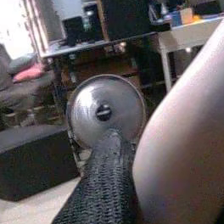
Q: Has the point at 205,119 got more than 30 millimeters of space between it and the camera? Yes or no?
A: yes
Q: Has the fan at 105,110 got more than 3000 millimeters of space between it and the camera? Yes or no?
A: no
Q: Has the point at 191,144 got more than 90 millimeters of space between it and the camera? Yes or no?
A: no
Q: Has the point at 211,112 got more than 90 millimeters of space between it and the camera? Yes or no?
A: no
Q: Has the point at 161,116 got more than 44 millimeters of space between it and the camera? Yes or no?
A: yes
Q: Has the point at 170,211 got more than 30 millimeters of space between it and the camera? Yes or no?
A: yes
